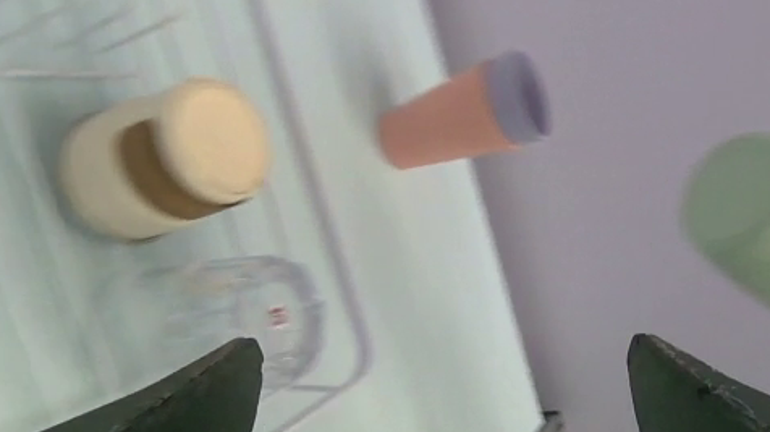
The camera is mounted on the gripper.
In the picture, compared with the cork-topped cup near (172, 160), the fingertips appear lower.
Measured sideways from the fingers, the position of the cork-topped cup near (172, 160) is 13 cm to the left.
